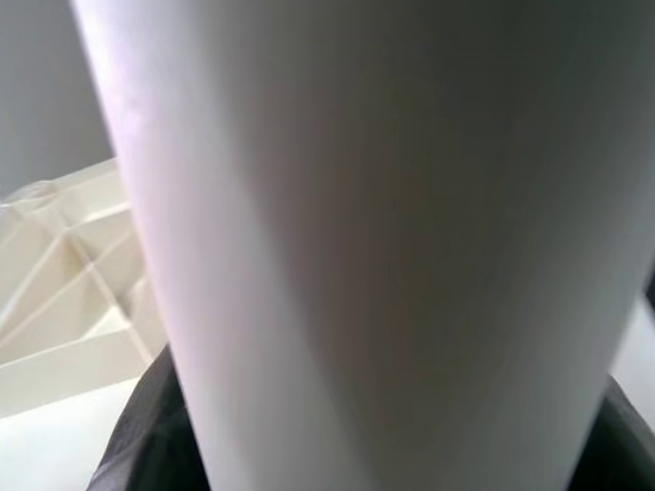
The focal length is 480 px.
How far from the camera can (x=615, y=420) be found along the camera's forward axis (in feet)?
0.21

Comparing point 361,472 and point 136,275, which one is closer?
point 361,472

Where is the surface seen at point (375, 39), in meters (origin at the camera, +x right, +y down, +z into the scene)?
(0.004, -0.017, 0.040)

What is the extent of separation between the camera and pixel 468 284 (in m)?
0.05

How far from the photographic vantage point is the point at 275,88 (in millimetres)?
41

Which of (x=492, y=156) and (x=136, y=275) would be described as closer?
(x=492, y=156)

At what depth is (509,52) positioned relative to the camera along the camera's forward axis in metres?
0.04

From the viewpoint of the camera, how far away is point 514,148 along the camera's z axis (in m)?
0.04

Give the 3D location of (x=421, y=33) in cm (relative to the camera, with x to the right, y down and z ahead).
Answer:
(0.8, -1.8, 4.0)

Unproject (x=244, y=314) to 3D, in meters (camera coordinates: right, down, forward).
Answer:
(-0.009, 0.007, 0.050)

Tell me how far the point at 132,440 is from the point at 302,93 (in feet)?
0.16

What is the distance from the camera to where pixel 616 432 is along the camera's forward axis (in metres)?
0.06

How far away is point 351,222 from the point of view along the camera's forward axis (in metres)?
0.04

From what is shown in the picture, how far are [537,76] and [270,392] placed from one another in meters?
0.04

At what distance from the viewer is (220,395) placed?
56 millimetres

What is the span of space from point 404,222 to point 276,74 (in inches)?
0.69

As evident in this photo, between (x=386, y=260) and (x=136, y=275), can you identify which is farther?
(x=136, y=275)

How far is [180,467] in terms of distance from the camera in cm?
6.1

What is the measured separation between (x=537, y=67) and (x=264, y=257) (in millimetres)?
30
